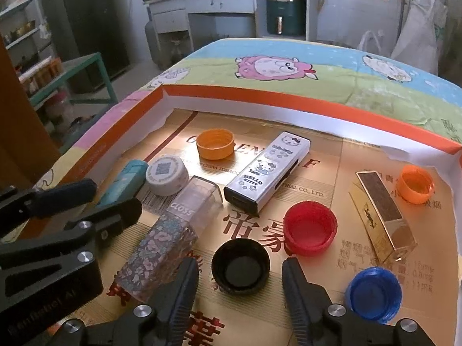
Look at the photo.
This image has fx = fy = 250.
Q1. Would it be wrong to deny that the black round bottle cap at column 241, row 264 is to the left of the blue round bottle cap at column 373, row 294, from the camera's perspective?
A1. yes

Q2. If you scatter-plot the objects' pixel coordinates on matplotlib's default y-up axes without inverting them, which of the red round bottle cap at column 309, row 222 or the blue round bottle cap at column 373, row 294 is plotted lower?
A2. the red round bottle cap

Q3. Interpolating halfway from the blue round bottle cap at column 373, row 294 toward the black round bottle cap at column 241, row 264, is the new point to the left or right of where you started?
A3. left

